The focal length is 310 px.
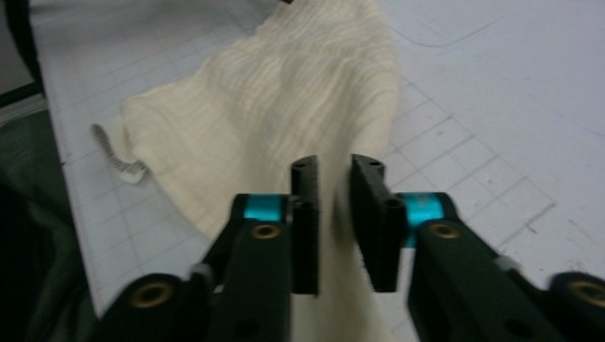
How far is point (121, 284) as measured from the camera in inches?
6.52

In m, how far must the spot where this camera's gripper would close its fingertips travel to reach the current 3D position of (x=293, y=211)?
0.036

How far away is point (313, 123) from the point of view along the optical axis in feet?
0.599

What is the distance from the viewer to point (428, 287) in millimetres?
62

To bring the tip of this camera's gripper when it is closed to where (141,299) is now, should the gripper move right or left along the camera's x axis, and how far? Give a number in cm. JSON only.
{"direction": "left", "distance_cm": 3.6}

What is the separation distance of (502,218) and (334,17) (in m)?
0.184

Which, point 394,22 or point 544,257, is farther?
point 394,22

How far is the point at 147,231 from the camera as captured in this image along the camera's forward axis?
181 mm

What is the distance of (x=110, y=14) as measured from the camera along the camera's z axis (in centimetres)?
31.0

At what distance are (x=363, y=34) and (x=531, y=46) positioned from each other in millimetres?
138

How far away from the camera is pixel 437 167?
0.190 meters

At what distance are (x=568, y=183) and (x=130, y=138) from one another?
265mm

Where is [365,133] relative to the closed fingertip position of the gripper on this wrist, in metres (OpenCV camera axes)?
(0.025, -0.027, 0.054)

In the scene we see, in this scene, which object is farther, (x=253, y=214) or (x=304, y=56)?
(x=304, y=56)

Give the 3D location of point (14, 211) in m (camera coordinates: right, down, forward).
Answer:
(-0.253, 0.036, 0.271)

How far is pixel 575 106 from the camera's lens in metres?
0.207

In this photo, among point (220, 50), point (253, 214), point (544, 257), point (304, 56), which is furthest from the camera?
point (220, 50)

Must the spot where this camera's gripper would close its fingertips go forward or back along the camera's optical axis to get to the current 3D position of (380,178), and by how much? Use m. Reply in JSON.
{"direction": "back", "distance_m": 0.021}

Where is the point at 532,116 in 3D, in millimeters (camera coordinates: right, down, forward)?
(154, -36, 205)

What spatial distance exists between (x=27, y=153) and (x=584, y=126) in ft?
1.539

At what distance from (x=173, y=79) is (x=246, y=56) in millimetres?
64

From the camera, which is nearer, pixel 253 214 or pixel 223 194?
pixel 253 214

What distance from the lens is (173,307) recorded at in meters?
0.052

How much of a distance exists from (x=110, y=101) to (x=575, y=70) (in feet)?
1.149

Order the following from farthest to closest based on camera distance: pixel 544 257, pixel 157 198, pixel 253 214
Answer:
pixel 157 198
pixel 544 257
pixel 253 214

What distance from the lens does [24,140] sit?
1.026 feet

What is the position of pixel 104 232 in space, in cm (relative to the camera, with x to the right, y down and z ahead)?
(-11.7, 3.7, 18.2)
